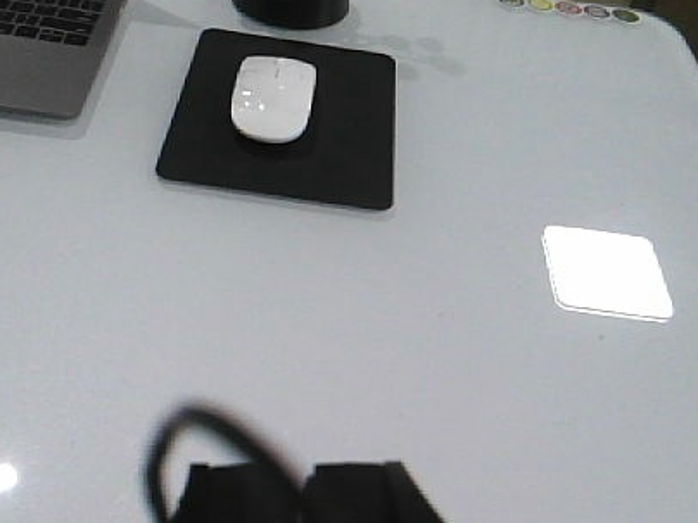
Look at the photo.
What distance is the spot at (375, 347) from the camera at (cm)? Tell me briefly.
About 48.9 centimeters from the camera.
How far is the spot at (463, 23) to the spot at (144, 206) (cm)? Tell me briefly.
~38.7 centimeters
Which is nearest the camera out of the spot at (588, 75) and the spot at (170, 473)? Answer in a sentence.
The spot at (170, 473) is the nearer one.
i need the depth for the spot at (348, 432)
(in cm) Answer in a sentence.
That's 44.2 centimeters.
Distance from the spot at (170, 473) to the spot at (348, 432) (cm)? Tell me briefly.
9.5 centimeters
